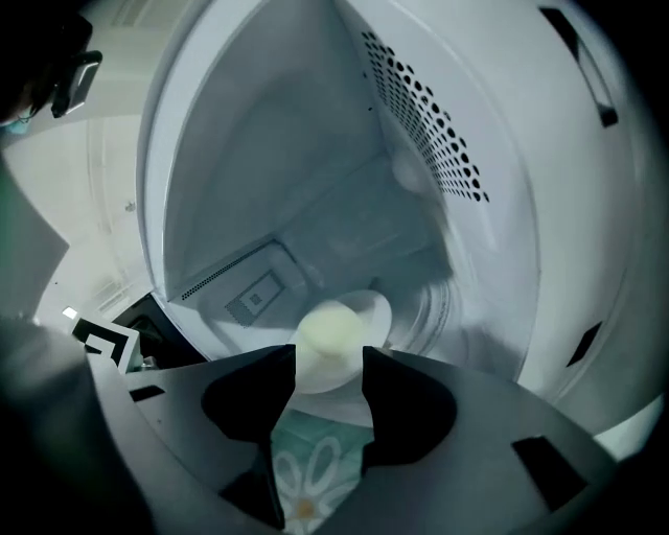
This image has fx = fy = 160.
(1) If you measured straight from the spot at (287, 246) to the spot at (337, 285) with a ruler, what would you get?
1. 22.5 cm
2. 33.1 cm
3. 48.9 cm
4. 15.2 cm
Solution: 4
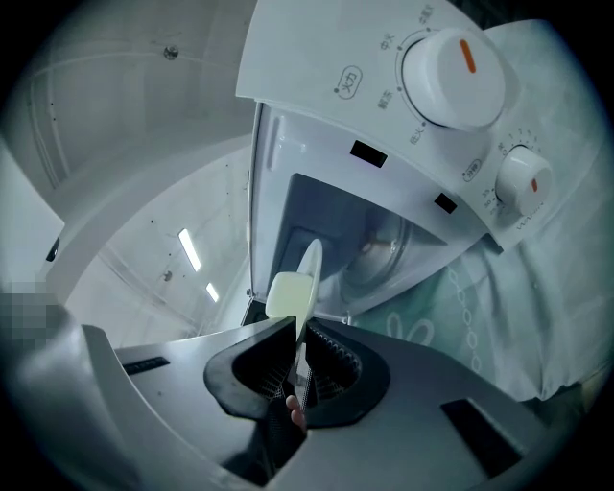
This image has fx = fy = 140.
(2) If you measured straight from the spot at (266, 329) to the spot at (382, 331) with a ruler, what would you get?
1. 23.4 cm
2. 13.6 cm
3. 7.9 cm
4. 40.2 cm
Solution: 1
